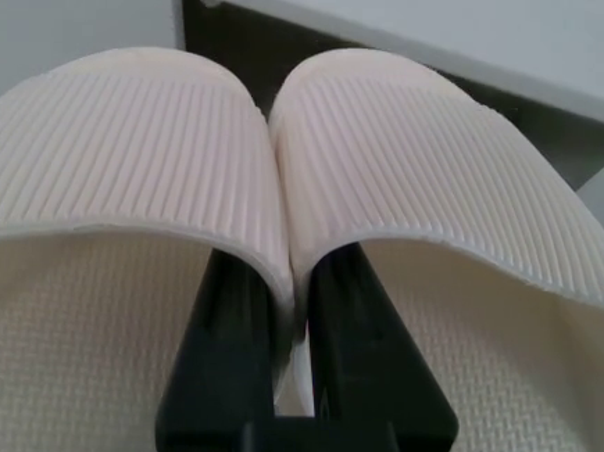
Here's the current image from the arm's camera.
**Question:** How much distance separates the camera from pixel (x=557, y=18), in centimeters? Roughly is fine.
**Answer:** 35 cm

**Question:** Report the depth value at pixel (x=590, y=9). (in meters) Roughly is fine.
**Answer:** 0.35 m

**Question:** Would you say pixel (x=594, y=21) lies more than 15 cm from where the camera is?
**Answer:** Yes

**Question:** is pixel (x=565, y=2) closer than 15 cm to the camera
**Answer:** No

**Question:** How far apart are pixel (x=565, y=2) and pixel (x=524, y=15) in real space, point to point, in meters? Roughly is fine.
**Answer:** 0.04 m

